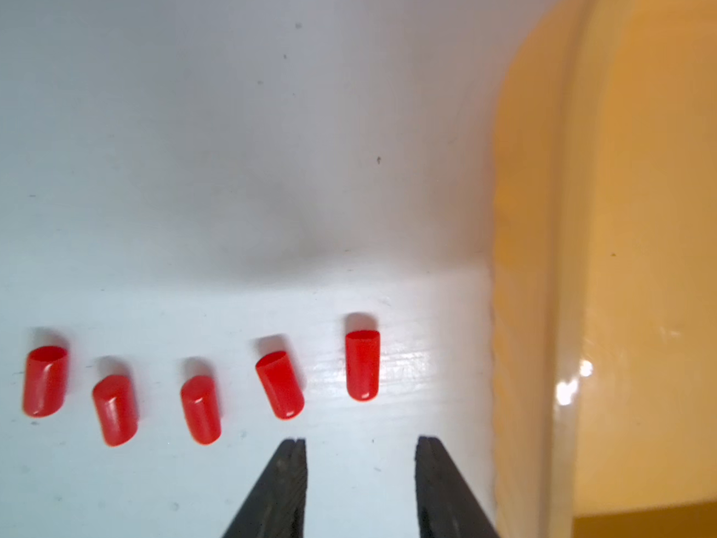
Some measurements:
How far is the point at (77, 160) from me, looking through this camera (centimetres)? Its depth is about 11.8 cm.
How far is the point at (220, 212) from me, looking through this camera (centimetres)? Its depth is about 12.4 cm.
How far is the point at (447, 36) from me, looking through this camera (centimetres)? Its depth is about 10.8 cm.
How far is the point at (81, 338) from me, looking through this camera (centimetres)? Its depth is about 13.7 cm.
How far is the point at (675, 33) from me, looking through this camera (centimetres)? Its depth is about 10.7 cm.
How far is the point at (136, 86) from me, looking through this camera (centimetres)? Its depth is about 11.1 cm.
Please verify whether the lens is less than 7.1 cm from the point at (616, 393). Write 1 for yes and 0 for no. 0
